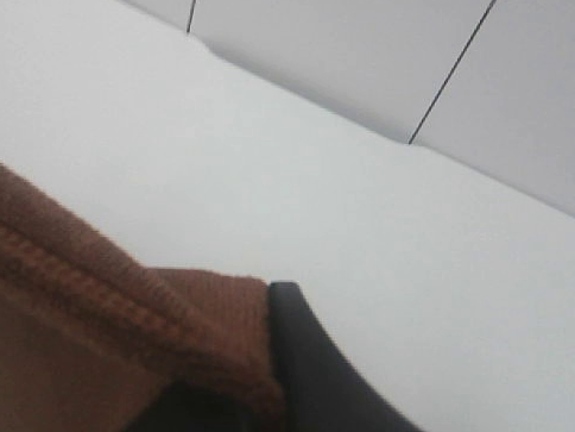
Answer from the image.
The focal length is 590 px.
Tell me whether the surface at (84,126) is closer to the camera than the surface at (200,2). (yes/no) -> yes
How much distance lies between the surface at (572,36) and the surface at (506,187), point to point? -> 8.0 inches
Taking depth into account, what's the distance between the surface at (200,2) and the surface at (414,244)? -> 16.8 inches
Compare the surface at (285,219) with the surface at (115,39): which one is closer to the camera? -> the surface at (285,219)
